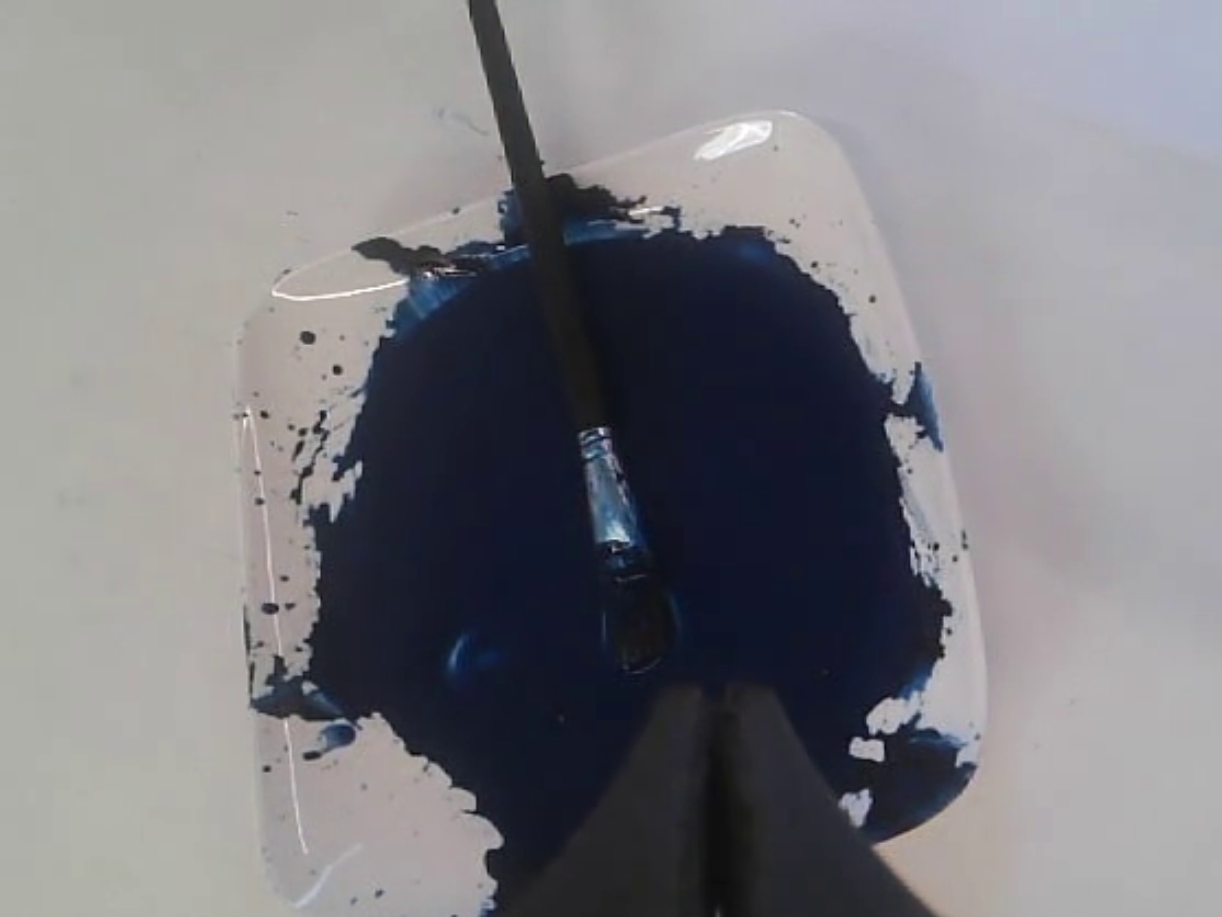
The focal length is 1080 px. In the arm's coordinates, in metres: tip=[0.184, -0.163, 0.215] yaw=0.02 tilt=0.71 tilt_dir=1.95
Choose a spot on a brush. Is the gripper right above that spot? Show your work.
Brush: at (641, 626)
Where the gripper would land: (906, 796)
Gap right in the picture ~ -0.079 m
Gap up in the picture ~ 0.051 m
Picture right, in the arm's axes = (cos(yaw), sin(yaw)) = (cos(0.02), sin(0.02)) = (1.000, 0.020)
Picture up, in the arm's axes = (-sin(yaw), cos(yaw)) = (-0.020, 1.000)
Move = gap right * picture right + gap up * picture up = -0.079 * (1.000, 0.020) + 0.051 * (-0.020, 1.000) = (-0.080, 0.049) m
Goal = tip + move = (0.184, -0.163) + (-0.080, 0.049) = (0.104, -0.114) m
Length of the move = sqrt((-0.080)**2 + 0.049**2) = 0.094 m
Lined up (within 0.02 m)? 0.094 >= 0.02, so no
